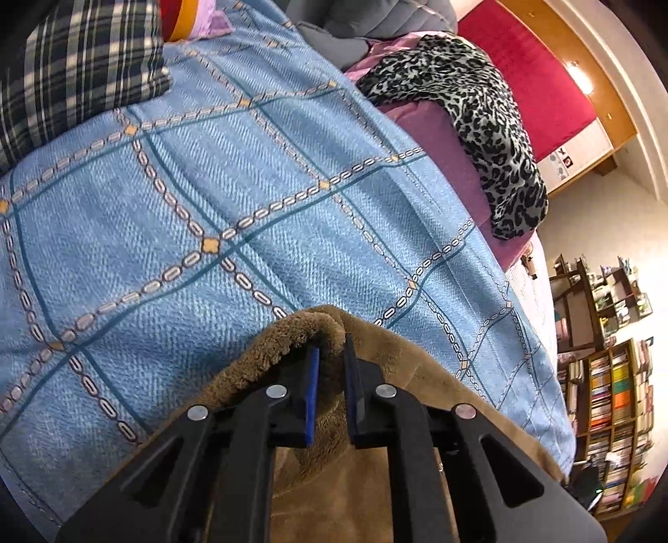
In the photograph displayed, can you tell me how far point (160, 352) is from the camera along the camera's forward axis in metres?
0.117

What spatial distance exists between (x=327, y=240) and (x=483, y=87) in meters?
0.832

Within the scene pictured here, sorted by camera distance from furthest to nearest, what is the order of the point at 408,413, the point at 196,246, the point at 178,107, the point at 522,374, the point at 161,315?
the point at 522,374 → the point at 178,107 → the point at 196,246 → the point at 161,315 → the point at 408,413

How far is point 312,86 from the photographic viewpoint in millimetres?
273

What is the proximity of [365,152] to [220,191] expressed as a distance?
0.590 ft

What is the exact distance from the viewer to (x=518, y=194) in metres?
0.576

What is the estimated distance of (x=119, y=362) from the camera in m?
0.101

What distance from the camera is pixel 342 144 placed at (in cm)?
26.6

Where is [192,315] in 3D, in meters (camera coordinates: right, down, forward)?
(-0.081, 0.023, 0.133)

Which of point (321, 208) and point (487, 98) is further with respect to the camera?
point (487, 98)

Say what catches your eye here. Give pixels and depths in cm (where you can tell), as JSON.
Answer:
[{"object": "brown fleece pants", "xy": [376, 480]}, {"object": "plaid pillow", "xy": [79, 71]}, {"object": "bedspread", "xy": [209, 188], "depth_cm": 17.2}]

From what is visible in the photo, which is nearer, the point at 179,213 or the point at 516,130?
the point at 179,213

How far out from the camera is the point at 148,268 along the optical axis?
0.413 feet

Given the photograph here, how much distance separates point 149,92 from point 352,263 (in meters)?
0.265

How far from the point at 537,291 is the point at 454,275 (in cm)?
139.8

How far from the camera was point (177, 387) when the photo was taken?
11.6cm

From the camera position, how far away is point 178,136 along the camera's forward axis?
169 mm

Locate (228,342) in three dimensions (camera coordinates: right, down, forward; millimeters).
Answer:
(-61, 40, 141)
